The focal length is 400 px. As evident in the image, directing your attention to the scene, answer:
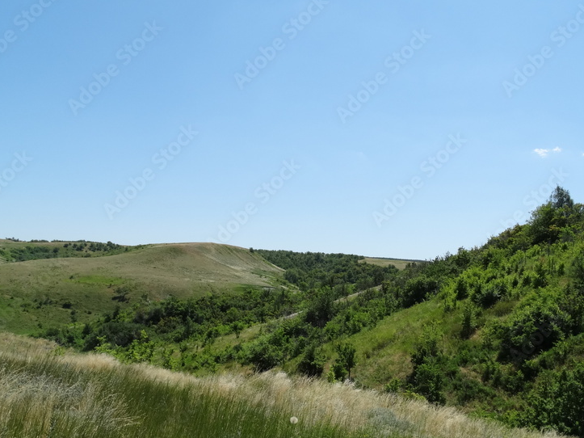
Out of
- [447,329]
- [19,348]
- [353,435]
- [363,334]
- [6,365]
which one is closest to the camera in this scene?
[353,435]

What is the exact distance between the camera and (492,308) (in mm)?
21259

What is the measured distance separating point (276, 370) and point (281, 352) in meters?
4.37

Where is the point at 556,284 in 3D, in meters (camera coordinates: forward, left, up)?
(20.16, -14.22, -3.53)

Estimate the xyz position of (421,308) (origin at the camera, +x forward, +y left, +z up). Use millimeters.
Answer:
(27068, -9114, -6318)

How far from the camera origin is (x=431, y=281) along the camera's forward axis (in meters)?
30.4

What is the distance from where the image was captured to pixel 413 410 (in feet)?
24.0

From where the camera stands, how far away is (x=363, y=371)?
20.8 meters

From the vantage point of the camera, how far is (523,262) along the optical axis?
25203 millimetres

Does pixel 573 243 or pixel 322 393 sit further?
pixel 573 243

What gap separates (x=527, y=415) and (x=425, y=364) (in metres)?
5.81

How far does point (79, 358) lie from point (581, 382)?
47.8 ft

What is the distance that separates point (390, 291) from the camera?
116 feet

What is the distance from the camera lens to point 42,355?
26.5 ft

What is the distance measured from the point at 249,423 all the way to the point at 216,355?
3164 centimetres

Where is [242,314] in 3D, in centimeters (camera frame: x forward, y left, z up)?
(6958, 824, -1677)

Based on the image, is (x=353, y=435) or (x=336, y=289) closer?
(x=353, y=435)

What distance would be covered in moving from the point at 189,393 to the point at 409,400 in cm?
582

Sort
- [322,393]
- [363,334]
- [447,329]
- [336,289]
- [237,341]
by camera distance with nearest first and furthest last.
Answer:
[322,393] < [447,329] < [363,334] < [237,341] < [336,289]

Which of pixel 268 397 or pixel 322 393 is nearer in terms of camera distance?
pixel 268 397

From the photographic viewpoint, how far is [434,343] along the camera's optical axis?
19744mm

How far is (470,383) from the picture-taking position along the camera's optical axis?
54.0ft

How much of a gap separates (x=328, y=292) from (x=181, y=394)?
36.5 metres
